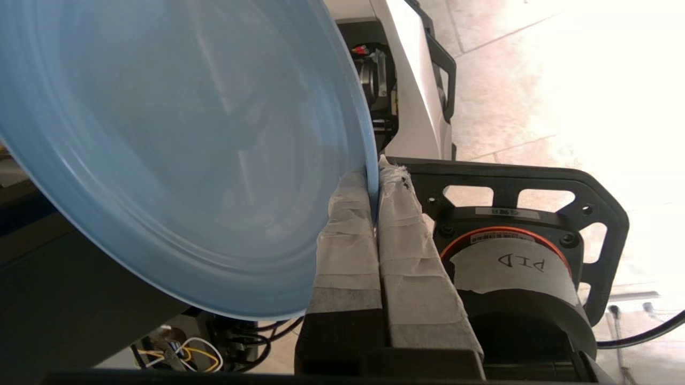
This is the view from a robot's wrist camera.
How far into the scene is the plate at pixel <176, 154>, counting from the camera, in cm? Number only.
19.8
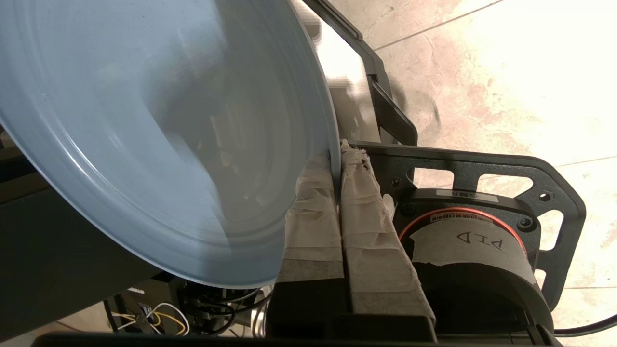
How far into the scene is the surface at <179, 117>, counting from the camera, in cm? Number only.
18.2
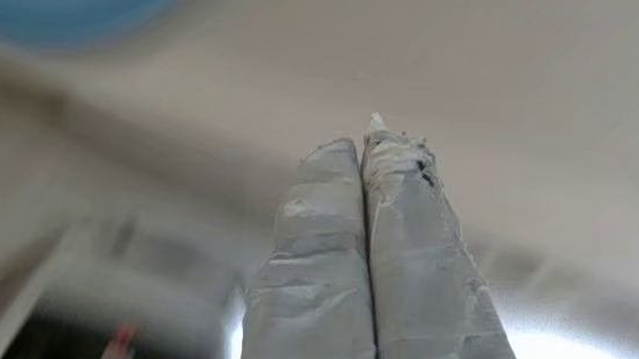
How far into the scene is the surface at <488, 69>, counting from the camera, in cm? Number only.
35.6
